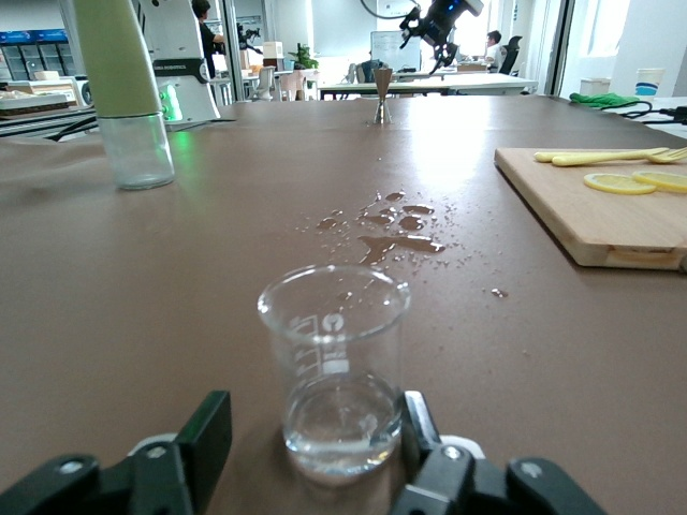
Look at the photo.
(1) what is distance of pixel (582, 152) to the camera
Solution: 49.1 cm
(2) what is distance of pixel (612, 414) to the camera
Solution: 16.2 cm
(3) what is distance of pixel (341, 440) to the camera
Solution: 14.6 cm
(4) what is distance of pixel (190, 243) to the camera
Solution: 33.9 cm
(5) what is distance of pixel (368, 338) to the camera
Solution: 15.7 cm
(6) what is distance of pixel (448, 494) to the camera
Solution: 9.3 cm
